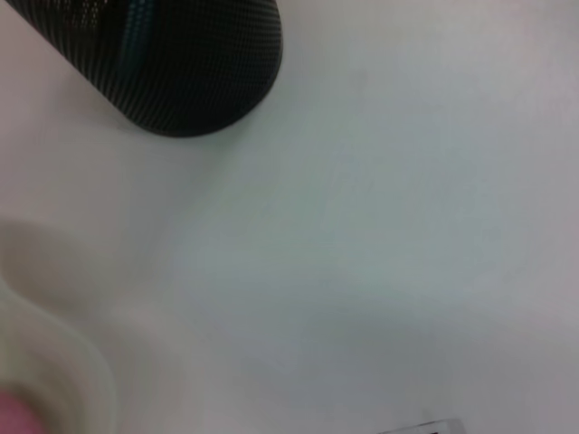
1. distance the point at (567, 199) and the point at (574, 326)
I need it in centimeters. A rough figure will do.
5 centimeters
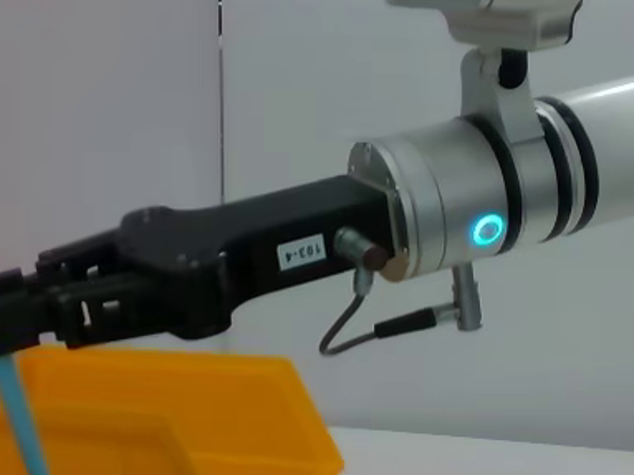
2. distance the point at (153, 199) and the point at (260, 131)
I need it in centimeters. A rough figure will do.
15 centimeters
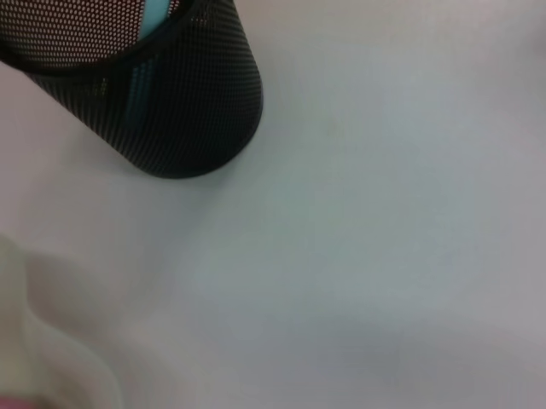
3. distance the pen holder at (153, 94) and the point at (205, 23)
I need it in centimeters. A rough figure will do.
3 centimeters
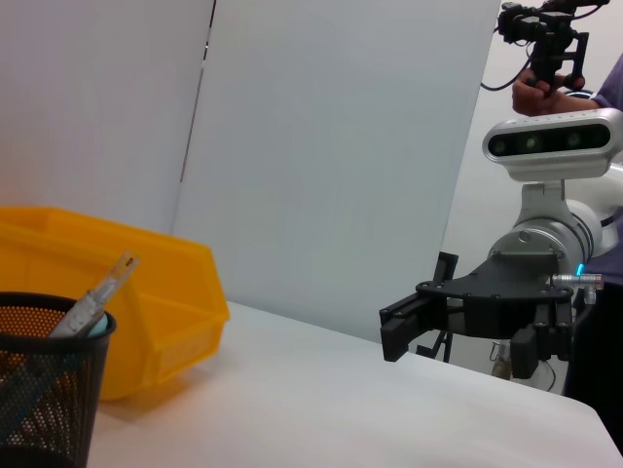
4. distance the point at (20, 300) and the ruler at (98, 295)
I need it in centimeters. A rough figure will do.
7 centimeters
